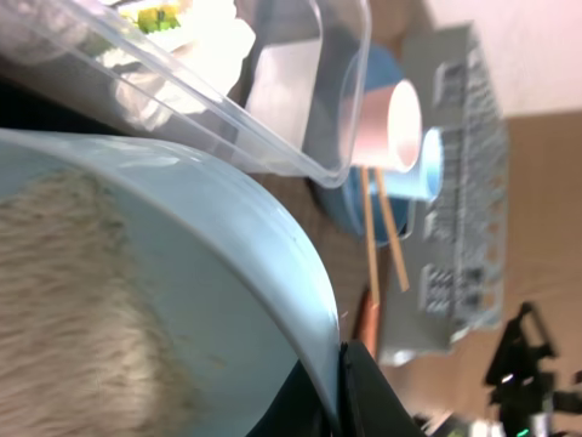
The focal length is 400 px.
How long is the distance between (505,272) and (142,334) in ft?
3.49

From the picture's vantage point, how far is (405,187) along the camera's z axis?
406 millimetres

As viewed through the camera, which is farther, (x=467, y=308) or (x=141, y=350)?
(x=467, y=308)

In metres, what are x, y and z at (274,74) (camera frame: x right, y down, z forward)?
(-0.011, -0.102, 0.282)

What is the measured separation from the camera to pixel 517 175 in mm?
1021

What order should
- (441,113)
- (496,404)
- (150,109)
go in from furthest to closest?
(441,113) > (496,404) > (150,109)

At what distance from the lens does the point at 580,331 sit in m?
0.88

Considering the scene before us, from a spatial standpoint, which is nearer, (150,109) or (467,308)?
(150,109)

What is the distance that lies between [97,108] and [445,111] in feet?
1.49

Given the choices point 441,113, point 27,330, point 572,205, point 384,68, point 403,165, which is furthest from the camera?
point 572,205

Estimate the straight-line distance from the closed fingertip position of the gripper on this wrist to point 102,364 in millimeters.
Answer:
84

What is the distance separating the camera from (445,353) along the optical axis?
0.48m

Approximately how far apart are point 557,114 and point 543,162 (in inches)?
5.30

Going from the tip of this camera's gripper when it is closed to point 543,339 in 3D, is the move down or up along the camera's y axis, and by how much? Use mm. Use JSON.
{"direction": "down", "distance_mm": 126}

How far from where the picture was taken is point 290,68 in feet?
0.90

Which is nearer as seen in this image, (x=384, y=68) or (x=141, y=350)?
(x=141, y=350)

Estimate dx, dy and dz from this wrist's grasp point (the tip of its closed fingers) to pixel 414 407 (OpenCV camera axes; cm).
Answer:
(20.8, 29.9, 57.8)

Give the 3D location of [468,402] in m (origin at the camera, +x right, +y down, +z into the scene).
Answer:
(0.456, 0.473, 0.965)

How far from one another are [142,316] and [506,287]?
1064mm

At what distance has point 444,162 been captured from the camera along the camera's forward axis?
0.52 meters

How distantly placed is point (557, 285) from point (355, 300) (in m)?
0.76

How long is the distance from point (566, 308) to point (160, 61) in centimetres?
109.9

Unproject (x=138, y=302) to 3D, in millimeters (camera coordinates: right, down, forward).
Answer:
(-50, 28, 135)

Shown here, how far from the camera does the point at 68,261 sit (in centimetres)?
12.9

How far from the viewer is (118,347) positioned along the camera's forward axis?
0.14m

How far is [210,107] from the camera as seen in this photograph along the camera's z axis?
0.15 meters

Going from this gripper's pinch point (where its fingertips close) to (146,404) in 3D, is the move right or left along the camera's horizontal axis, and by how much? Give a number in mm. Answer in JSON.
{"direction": "left", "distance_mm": 58}
